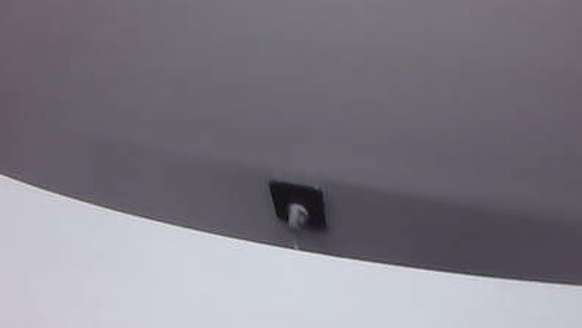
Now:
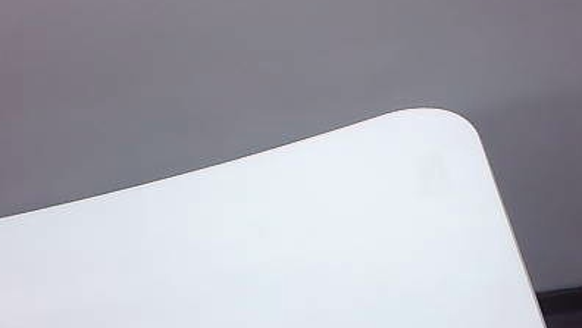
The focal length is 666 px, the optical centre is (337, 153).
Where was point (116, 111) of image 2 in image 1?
[357, 121]
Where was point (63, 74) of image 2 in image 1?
[325, 77]
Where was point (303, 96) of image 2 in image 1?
[535, 168]
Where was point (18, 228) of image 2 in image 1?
[290, 264]
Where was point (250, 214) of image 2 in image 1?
out of view
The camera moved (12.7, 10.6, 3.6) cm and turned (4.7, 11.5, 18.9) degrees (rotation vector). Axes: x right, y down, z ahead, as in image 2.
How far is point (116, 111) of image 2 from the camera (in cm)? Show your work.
Same point in image 1: (357, 121)
Lens distortion: small
With the camera's turn undone = (357, 121) rotated by (-4.7, -11.5, -18.9) degrees = (222, 192)
Disparity in x = 222 - 116 = 106 px
Pixels from centre = 222 - 337 = -115 px
Depth = (focal length · move right - pixels from centre · move ahead) / disparity = (666 · 12.7 - (-115) · 3.6) / 106 = (8458.2 - (-414)) / 106 = 8872.2 / 106 = 83.7 cm
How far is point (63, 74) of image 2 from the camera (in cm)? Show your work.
Same point in image 1: (325, 77)
Lens distortion: small
With the camera's turn undone = (325, 77) rotated by (-4.7, -11.5, -18.9) degrees = (176, 160)
Disparity in x = 176 - 63 = 113 px
Pixels from centre = 176 - 337 = -161 px
Depth = (focal length · move right - pixels from centre · move ahead) / disparity = (666 · 12.7 - (-161) · 3.6) / 113 = (8458.2 - (-579.6)) / 113 = 9037.8 / 113 = 80.0 cm
